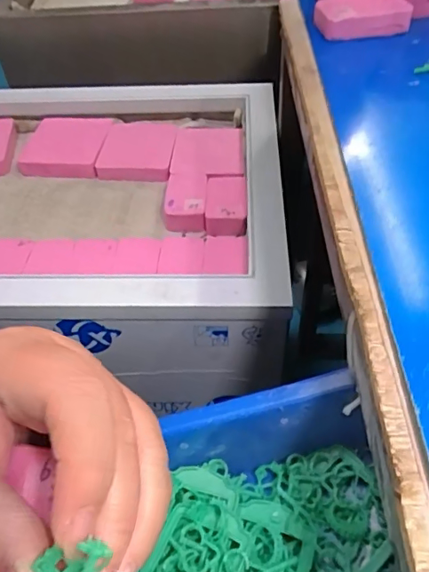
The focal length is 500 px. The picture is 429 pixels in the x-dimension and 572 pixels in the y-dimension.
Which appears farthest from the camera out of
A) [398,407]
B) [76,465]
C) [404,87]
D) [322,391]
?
[404,87]

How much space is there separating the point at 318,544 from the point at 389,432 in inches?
4.96

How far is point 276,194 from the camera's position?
20.96 inches

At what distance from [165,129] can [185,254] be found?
241 millimetres

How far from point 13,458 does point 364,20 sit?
40.9 cm

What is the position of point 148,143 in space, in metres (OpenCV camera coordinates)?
(-0.089, -0.193, 0.669)

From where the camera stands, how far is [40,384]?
0.448ft

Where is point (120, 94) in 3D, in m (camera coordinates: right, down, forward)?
(-0.134, -0.273, 0.702)

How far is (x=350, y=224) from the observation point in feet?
0.887

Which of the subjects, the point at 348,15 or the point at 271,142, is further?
the point at 271,142

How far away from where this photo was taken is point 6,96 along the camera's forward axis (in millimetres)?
701

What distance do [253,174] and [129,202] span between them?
0.501ft

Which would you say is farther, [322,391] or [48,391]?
[322,391]

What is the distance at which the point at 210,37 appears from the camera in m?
0.776

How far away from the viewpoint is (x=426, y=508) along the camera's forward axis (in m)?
0.173

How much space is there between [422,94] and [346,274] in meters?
0.189

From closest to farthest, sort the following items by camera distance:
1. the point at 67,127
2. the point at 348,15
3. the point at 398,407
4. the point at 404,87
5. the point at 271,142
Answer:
1. the point at 398,407
2. the point at 404,87
3. the point at 348,15
4. the point at 271,142
5. the point at 67,127

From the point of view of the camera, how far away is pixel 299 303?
3.704ft

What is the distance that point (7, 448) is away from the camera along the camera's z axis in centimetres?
16.0

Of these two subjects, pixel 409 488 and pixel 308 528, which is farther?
pixel 308 528

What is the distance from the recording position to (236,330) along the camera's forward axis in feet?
1.511

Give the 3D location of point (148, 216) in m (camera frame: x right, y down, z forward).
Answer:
(-0.078, -0.082, 0.583)

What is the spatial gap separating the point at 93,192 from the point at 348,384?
1.433ft
